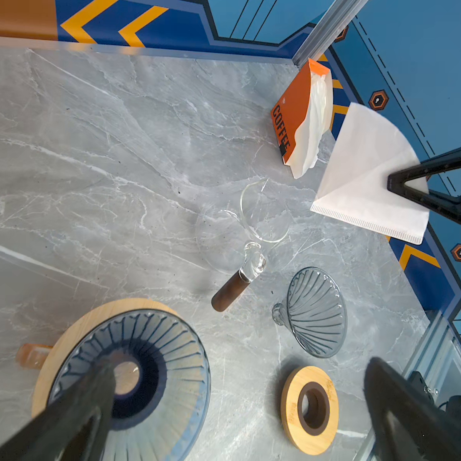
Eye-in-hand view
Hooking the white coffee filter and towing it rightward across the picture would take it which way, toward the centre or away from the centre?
away from the centre
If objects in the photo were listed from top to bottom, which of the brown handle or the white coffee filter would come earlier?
the white coffee filter
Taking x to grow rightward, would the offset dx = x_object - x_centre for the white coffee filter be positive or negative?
positive
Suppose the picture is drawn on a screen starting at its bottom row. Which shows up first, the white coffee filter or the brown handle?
the brown handle
